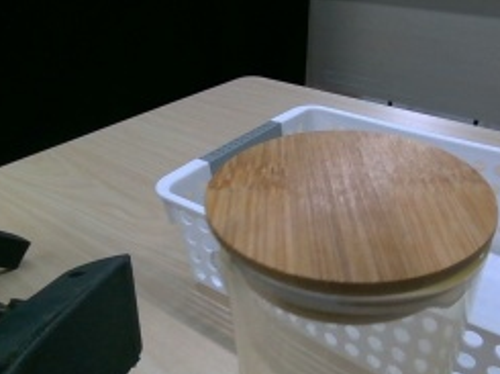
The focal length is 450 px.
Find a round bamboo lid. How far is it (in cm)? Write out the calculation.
Location: (352, 211)
Opposite edges: (207, 212), (496, 212)
Apparent span = 496 - 207 = 289 px
Real span ~ 6.3 cm
Depth = focal length * real span / apparent span = 450 * 6.3 / 289 = 9.8 cm
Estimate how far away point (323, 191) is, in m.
0.104
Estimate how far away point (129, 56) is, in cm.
97.7
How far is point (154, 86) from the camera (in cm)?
105.9
